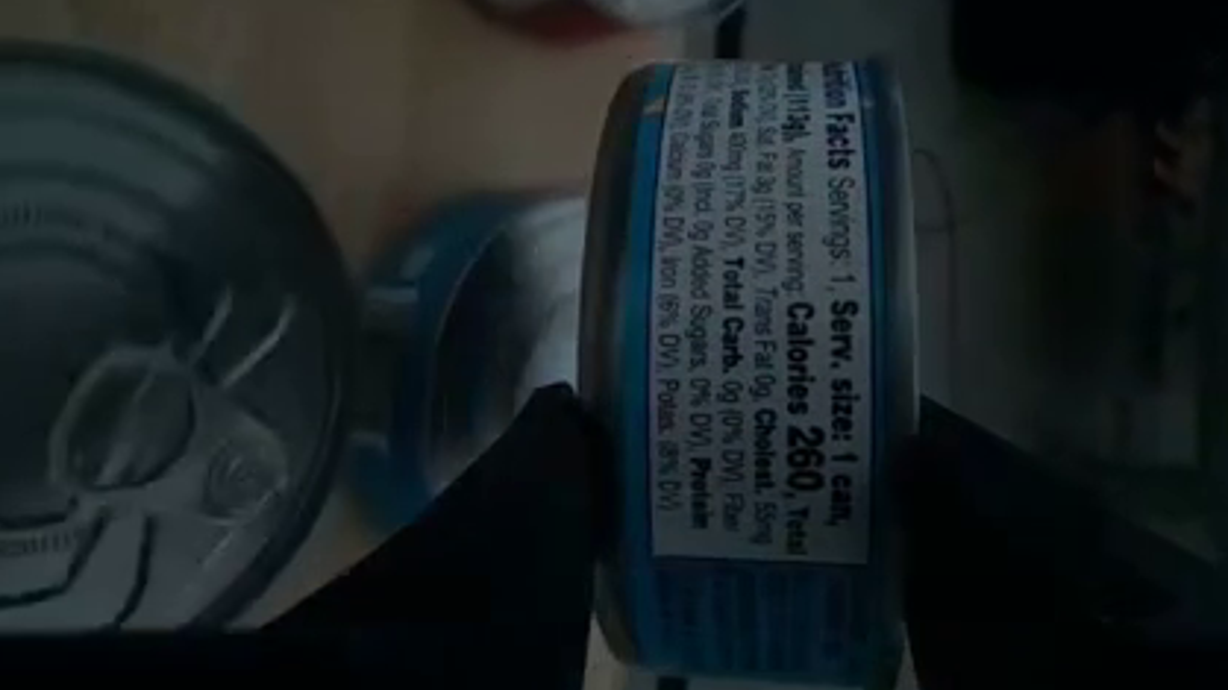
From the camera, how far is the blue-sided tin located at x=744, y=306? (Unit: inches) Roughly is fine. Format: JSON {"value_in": 4}
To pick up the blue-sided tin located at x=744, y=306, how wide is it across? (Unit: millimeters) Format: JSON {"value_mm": 32}
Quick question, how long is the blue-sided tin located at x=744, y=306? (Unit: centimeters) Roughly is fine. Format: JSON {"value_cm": 7}
